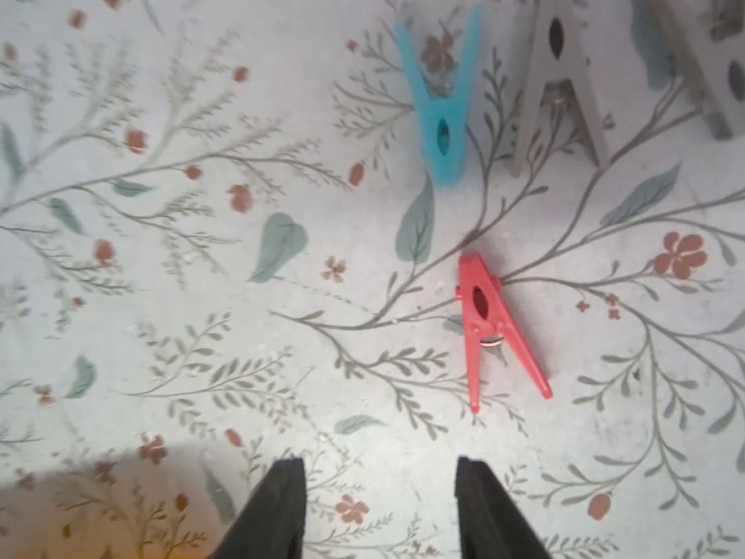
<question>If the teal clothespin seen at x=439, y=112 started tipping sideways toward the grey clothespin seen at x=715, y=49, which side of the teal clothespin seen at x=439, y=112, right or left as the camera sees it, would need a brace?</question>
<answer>right</answer>
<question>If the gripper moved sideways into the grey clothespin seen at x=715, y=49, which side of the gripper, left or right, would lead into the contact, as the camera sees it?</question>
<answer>right</answer>
